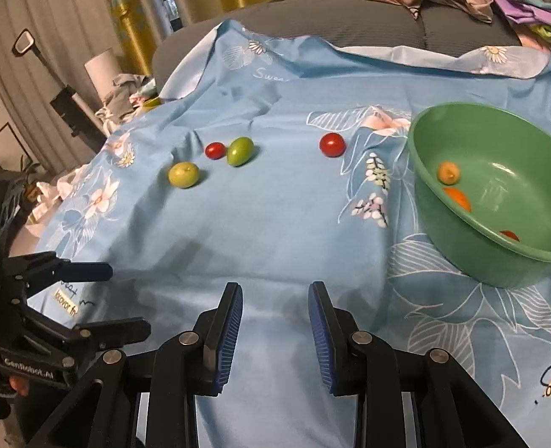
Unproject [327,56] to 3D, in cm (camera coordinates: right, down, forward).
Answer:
(11.7, -37.7, 49.1)

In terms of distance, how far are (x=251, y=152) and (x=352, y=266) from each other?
0.718 feet

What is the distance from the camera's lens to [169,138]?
41.7cm

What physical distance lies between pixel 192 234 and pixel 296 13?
57.5 cm

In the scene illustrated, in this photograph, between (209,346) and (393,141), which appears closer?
(209,346)

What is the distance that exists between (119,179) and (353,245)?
1.327 feet

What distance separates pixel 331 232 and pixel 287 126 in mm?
188

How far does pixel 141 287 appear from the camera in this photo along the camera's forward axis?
0.229 metres

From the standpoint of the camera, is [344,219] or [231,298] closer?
[231,298]

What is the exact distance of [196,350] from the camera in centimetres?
7.3

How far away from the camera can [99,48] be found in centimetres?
90.2

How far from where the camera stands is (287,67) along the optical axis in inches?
21.16

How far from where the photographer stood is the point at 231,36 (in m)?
0.527

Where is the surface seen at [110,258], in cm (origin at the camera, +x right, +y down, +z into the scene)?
(-18.7, 3.9, 25.0)

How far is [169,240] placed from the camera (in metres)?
0.282

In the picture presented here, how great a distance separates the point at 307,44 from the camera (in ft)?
1.553

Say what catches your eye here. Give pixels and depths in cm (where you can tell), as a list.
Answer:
- red fruit (509, 235)
- green bowl (533, 245)
- small yellow fruit (448, 172): 23.0 cm
- white roll (103, 72): 86.4 cm

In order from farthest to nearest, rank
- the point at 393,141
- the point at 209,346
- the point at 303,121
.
the point at 303,121 > the point at 393,141 > the point at 209,346
